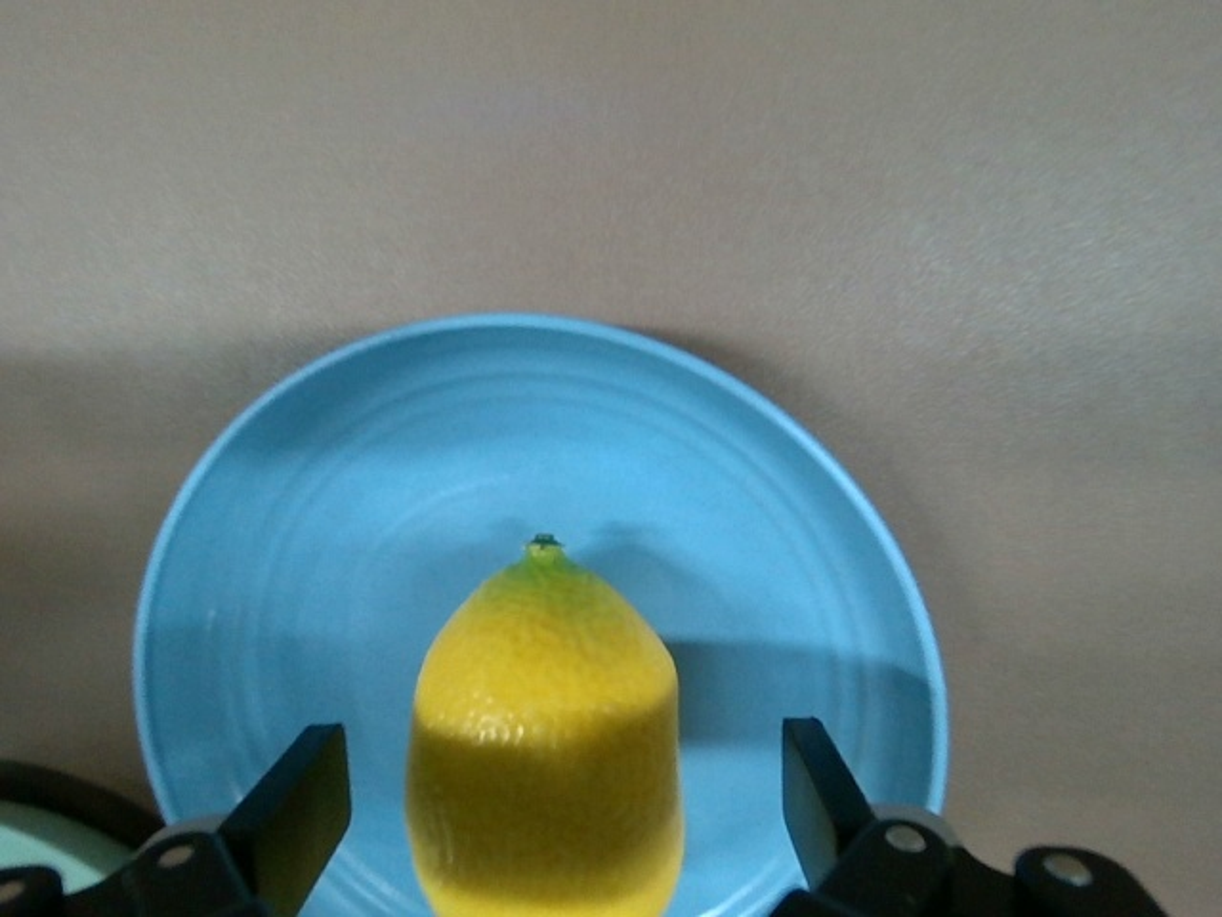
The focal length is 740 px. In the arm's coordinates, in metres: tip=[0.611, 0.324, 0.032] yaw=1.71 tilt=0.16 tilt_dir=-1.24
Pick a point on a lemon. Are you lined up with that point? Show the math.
Lemon: pixel (545, 738)
Spot straight below the gripper: (567, 730)
Offset right in the image ≈ 0.003 m
Offset up in the image ≈ 0.014 m
Image right, in the arm's axes = (cos(yaw), sin(yaw)) = (cos(1.71), sin(1.71)) = (-0.139, 0.990)
Image up, in the arm's axes = (-sin(yaw), cos(yaw)) = (-0.990, -0.139)
Move = offset right × image right + offset up × image up = 0.003 × (-0.139, 0.990) + 0.014 × (-0.990, -0.139) = (-0.014, 0.001) m
Target = tip + move = (0.611, 0.324) + (-0.014, 0.001) = (0.597, 0.325) m
Distance to move = √((-0.014)² + 0.001²) = 0.014 m
Lined up (within 0.02 m)? 0.014 < 0.02, so yes
